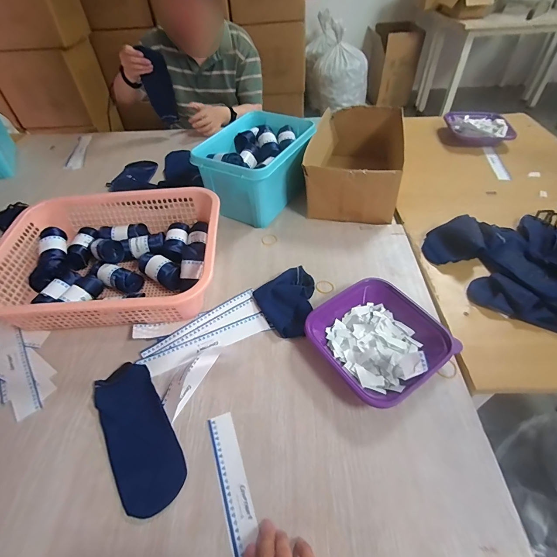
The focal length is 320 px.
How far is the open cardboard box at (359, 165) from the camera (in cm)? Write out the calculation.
Edges: (353, 106), (353, 222)
Actual size ≈ 29.7 cm
Apparent size = 222 − 106 = 116 px
Depth = focal length × actual size ÷ apparent size = 320 × 29.7 ÷ 116 = 81.9 cm
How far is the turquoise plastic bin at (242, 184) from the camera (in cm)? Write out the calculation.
Edges: (189, 159), (303, 159)
Actual size ≈ 27.8 cm
Apparent size = 303 − 189 = 114 px
Depth = focal length × actual size ÷ apparent size = 320 × 27.8 ÷ 114 = 78.0 cm
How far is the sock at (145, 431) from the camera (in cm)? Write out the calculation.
Edges: (121, 365), (161, 510)
Actual size ≈ 21.0 cm
Apparent size = √((161 − 121)² + (510 − 365)²) = 150 px
Depth = focal length × actual size ÷ apparent size = 320 × 21.0 ÷ 150 = 44.8 cm
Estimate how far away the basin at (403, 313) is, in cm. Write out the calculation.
Edges: (339, 292), (421, 386)
Actual size ≈ 19.8 cm
Apparent size = √((421 − 339)² + (386 − 292)²) = 125 px
Depth = focal length × actual size ÷ apparent size = 320 × 19.8 ÷ 125 = 50.7 cm
